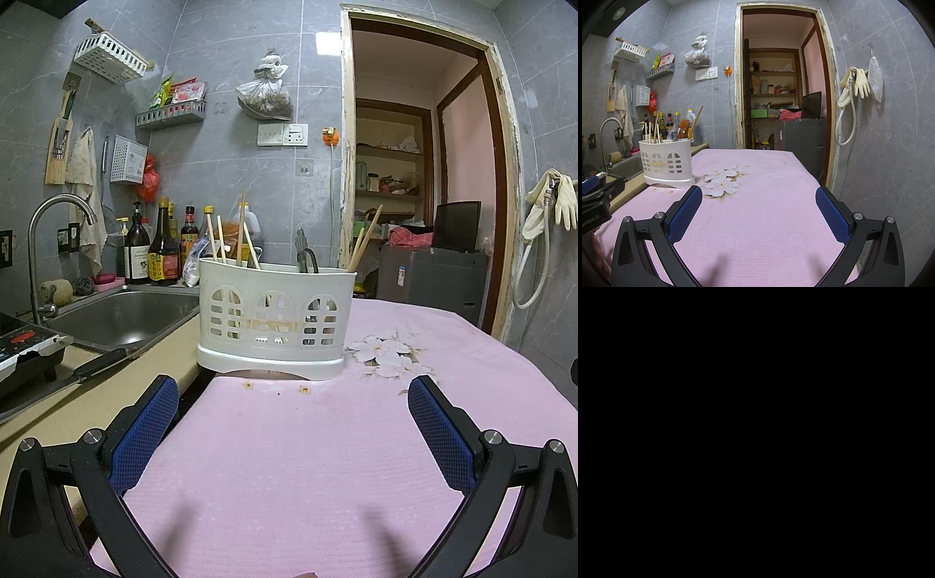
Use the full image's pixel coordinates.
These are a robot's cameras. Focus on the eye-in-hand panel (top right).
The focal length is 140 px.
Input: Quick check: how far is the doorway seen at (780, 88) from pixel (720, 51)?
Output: About 145.2 centimetres.
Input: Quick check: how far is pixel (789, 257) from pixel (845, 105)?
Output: About 89.8 centimetres.
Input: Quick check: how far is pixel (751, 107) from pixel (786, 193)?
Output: About 194.3 centimetres.
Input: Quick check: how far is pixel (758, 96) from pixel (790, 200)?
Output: About 204.3 centimetres.
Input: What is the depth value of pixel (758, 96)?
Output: 208.7 centimetres or so.
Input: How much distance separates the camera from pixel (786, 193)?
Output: Roughly 29.7 centimetres from the viewpoint.
